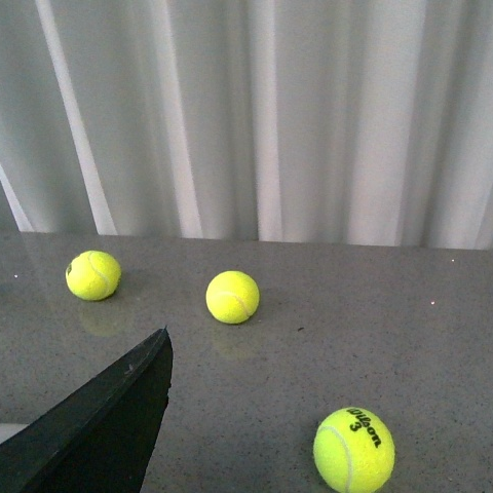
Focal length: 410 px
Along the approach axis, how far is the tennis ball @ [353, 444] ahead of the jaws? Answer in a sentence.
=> The approach-axis offset between the TCP and the tennis ball @ [353, 444] is 12.3 cm.
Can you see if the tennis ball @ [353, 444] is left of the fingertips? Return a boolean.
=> False
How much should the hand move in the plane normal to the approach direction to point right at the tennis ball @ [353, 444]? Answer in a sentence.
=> To line the gripper up with the tennis ball @ [353, 444] in its own frame, it should move 3.2 cm right and 21.8 cm down.
